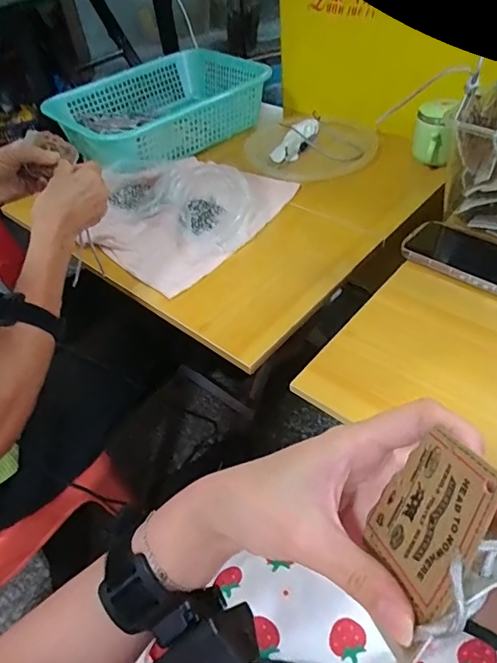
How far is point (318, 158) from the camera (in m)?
0.871
